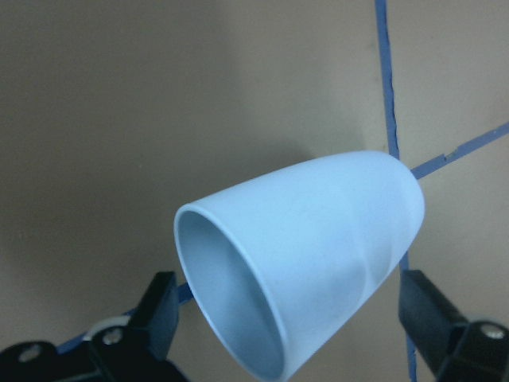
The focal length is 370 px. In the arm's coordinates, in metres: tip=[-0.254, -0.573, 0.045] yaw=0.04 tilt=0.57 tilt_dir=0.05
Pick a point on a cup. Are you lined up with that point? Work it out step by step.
Cup: pixel (285, 251)
Spot straight below the gripper: (287, 280)
Gap right in the picture: about -0.018 m
Gap up in the picture: about 0.024 m
Picture right, in the arm's axes = (cos(yaw), sin(yaw)) = (cos(0.04), sin(0.04)) = (0.999, 0.040)
Picture up, in the arm's axes = (-sin(yaw), cos(yaw)) = (-0.040, 0.999)
Move = gap right * picture right + gap up * picture up = -0.018 * (0.999, 0.040) + 0.024 * (-0.040, 0.999) = (-0.019, 0.023) m
Goal = tip + move = (-0.254, -0.573) + (-0.019, 0.023) = (-0.273, -0.550) m
Length of the move = sqrt((-0.019)^2 + 0.023^2) = 0.030 m
Lined up (within 0.02 m)? 0.030 >= 0.02, so no
